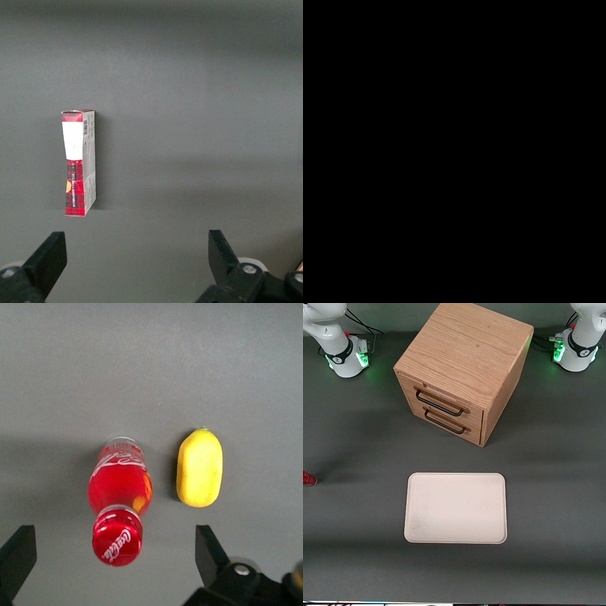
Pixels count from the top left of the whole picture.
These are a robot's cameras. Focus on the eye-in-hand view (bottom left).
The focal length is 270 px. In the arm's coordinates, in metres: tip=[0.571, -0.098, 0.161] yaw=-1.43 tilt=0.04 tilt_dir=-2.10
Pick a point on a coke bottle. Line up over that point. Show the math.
Coke bottle: pixel (118, 493)
Spot straight below the gripper: (112, 530)
Error right in the image: about 0.004 m
Error up in the image: about 0.013 m
Image right, in the arm's axes = (cos(yaw), sin(yaw)) = (cos(-1.43), sin(-1.43)) = (0.140, -0.990)
Image up, in the arm's axes = (-sin(yaw), cos(yaw)) = (0.990, 0.140)
Move = error right * image right + error up * image up = 0.004 * (0.140, -0.990) + 0.013 * (0.990, 0.140) = (0.013, -0.002) m
New position = tip + move = (0.571, -0.098) + (0.013, -0.002) = (0.584, -0.100) m
Length of the move = sqrt(0.013^2 + (-0.002)^2) = 0.013 m
Lined up already (within 0.02 m)? 0.013 < 0.02, so yes
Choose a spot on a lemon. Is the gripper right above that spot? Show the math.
Lemon: pixel (199, 466)
Spot straight below the gripper: (112, 530)
Error right in the image: about 0.084 m
Error up in the image: about 0.002 m
Image right, in the arm's axes = (cos(yaw), sin(yaw)) = (cos(-1.43), sin(-1.43)) = (0.140, -0.990)
Image up, in the arm's axes = (-sin(yaw), cos(yaw)) = (0.990, 0.140)
Move = error right * image right + error up * image up = 0.084 * (0.140, -0.990) + 0.002 * (0.990, 0.140) = (0.014, -0.083) m
New position = tip + move = (0.571, -0.098) + (0.014, -0.083) = (0.585, -0.181) m
Length of the move = sqrt(0.014^2 + (-0.083)^2) = 0.084 m
Lined up (within 0.02 m)? 0.084 >= 0.02, so no
